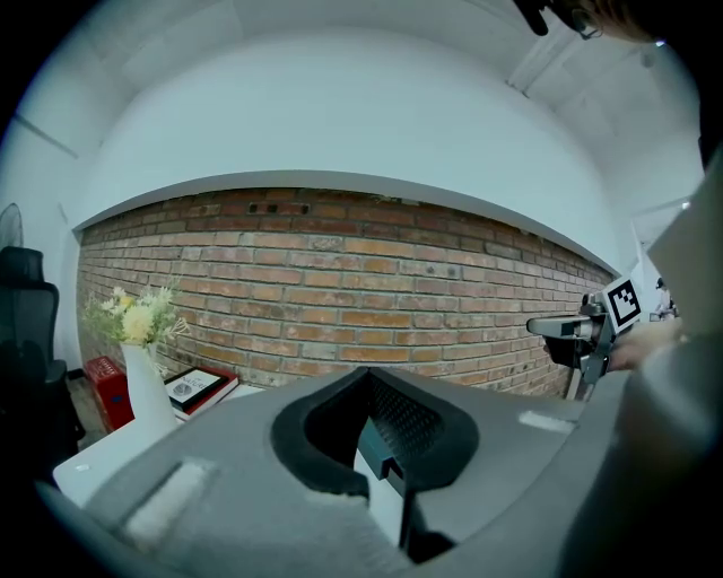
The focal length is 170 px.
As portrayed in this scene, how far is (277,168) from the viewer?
0.39 meters

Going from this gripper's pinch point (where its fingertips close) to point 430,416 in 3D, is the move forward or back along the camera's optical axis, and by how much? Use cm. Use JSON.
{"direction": "back", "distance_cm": 5.8}

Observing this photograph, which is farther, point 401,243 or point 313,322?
point 401,243

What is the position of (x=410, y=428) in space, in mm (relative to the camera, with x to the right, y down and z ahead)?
(21, 63, 60)

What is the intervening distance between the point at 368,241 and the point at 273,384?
58.9 cm

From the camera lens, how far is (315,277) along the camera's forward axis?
1.749 ft

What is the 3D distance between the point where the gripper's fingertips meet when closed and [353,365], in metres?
0.47

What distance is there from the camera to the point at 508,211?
1.549 feet

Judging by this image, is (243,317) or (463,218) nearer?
(243,317)

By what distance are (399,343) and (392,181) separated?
19.95 inches

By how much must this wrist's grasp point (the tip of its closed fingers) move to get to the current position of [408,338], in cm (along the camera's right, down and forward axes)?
(14.5, 12.3, 44.0)

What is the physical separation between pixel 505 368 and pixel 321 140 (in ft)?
3.67

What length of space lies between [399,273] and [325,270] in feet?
0.79

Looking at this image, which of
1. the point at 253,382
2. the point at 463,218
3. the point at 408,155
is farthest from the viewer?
the point at 463,218

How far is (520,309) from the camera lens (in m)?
0.60

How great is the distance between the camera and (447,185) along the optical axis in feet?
1.43

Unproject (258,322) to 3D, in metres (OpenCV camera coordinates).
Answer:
(-0.348, 0.121, 0.507)

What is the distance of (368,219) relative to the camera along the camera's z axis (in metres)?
0.56

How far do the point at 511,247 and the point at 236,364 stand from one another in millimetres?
1201

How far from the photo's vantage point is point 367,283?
1.794 feet

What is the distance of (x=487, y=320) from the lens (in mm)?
583

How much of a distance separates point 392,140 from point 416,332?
24.68 inches

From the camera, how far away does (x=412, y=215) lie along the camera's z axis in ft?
1.88

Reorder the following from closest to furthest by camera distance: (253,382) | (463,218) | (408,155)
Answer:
(408,155), (253,382), (463,218)

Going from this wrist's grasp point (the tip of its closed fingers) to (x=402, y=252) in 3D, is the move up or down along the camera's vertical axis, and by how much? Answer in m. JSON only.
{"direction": "up", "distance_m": 0.168}

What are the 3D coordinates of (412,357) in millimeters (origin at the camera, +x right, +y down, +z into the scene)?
(171, 246, 548)
